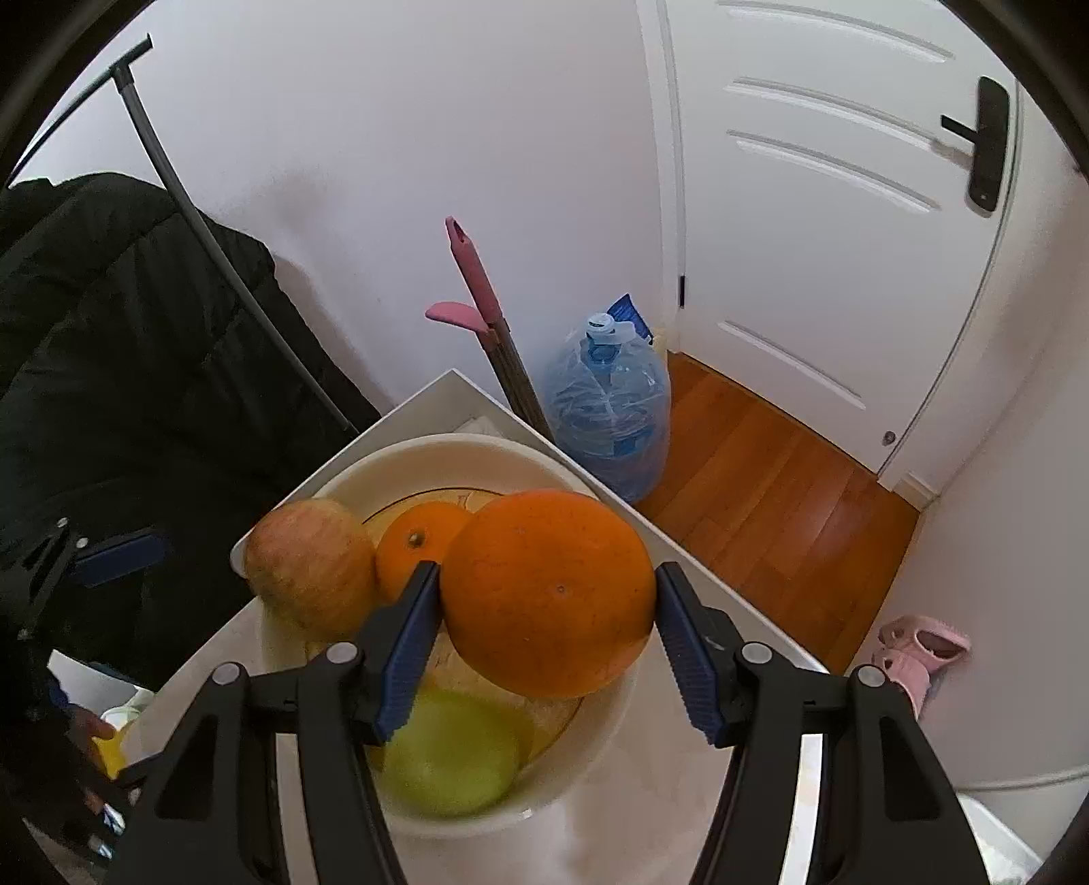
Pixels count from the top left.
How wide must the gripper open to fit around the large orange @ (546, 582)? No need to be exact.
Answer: 6cm
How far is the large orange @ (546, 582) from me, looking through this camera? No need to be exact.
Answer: 10cm
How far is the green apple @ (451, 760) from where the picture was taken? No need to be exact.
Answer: 11cm
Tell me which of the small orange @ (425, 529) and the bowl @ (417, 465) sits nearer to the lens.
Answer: the small orange
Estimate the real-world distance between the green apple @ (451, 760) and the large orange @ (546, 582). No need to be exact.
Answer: 8cm
